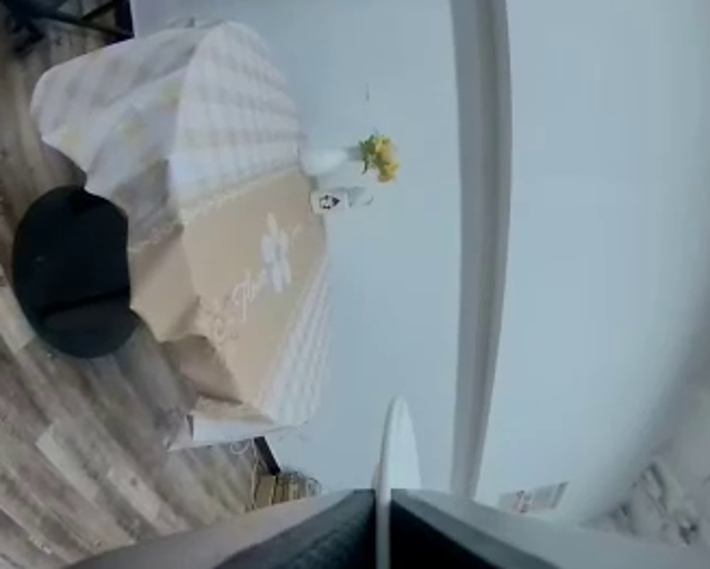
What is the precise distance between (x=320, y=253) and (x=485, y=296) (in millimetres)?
707

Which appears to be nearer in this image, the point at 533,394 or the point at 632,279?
the point at 632,279

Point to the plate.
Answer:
(391,483)

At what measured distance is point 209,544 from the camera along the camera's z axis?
0.202 feet

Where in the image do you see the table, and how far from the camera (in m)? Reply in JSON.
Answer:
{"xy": [198, 181], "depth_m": 0.391}

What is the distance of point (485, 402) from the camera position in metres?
1.427

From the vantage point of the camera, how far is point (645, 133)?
895 mm

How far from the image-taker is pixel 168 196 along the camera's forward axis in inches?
13.60

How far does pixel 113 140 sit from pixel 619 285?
5.272 ft

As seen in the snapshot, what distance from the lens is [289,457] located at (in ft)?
5.763

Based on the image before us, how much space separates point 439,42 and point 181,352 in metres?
1.198

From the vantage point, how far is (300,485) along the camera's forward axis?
5.966 feet

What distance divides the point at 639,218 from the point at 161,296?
1504 mm

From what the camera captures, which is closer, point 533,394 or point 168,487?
point 168,487

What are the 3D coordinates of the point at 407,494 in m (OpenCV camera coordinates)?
(0.016, 0.066, 0.089)

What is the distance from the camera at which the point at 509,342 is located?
1246 mm

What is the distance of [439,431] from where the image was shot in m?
1.610

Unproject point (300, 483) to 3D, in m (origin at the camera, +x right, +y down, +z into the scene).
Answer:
(-0.359, 1.255, 1.835)

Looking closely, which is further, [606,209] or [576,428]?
[576,428]
